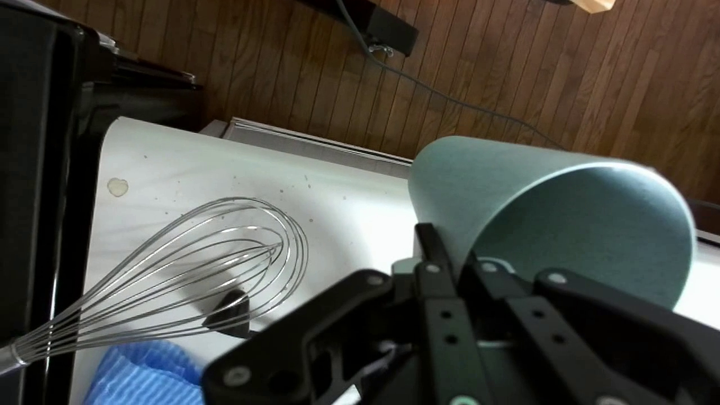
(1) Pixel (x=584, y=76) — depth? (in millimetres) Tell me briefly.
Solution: In camera coordinates, pixel (x=584, y=76) has a depth of 1382 mm.
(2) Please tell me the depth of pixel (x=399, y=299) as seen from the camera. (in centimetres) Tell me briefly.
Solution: Looking through the camera, pixel (x=399, y=299) is about 12.2 cm away.
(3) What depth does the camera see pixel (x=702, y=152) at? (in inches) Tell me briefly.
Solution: From the lens, pixel (x=702, y=152) is about 62.1 in away.
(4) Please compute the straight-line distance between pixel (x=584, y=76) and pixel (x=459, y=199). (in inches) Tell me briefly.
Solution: The distance of pixel (x=584, y=76) from pixel (x=459, y=199) is about 58.2 in.
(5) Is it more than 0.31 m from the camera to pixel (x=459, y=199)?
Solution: no
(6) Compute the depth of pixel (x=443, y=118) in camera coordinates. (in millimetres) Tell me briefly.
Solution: The depth of pixel (x=443, y=118) is 1279 mm.
